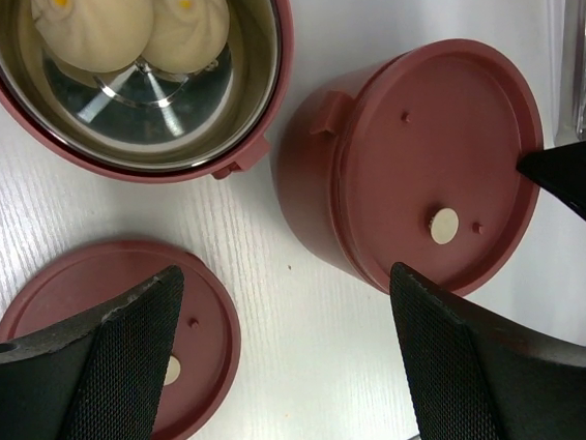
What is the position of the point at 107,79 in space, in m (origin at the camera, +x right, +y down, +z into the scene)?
(-0.106, -0.080, 0.229)

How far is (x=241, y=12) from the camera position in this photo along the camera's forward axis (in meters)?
0.239

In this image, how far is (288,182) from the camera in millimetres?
259

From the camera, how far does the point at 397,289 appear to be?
0.137 m

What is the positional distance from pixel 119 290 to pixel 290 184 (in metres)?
0.126

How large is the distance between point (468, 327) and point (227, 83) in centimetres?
21.9

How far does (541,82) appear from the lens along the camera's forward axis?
0.400 metres

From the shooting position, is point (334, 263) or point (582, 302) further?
point (582, 302)

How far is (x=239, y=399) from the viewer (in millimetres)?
305

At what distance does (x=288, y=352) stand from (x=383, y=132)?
0.192m

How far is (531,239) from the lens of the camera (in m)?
0.428

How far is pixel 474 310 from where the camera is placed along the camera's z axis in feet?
0.324

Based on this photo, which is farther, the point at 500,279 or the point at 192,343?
the point at 500,279

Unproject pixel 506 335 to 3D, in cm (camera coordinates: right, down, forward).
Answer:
(4.3, 2.3, 8.2)

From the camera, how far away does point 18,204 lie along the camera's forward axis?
225 millimetres

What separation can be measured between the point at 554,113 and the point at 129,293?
45.5 cm

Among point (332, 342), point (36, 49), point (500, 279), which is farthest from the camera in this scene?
point (500, 279)

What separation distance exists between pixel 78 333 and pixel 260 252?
213 millimetres

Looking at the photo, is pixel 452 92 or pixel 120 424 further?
pixel 452 92

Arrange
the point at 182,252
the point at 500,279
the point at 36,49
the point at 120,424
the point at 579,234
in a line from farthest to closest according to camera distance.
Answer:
the point at 579,234 → the point at 500,279 → the point at 182,252 → the point at 36,49 → the point at 120,424

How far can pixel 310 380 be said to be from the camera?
1.087 feet

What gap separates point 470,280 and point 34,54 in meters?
0.274

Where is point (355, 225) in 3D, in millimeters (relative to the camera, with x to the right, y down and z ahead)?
(32, 3, 208)
